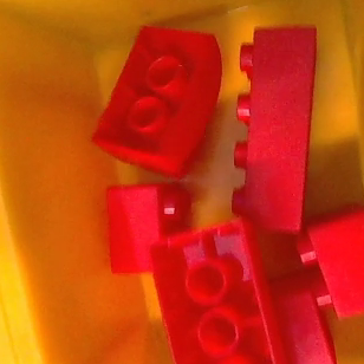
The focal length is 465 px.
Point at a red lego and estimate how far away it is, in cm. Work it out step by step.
Pixel: (222, 327)
Opposite edges: (170, 346), (271, 322)
Apparent span = √((271 − 170)² + (346 − 322)²) = 104 px
Real span ≈ 3.2 cm
Distance from the camera = focal length × real span / apparent span = 465 × 3.2 / 104 = 14.3 cm
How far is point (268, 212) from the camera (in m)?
0.152
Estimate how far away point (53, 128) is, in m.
0.154
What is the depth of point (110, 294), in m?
0.172
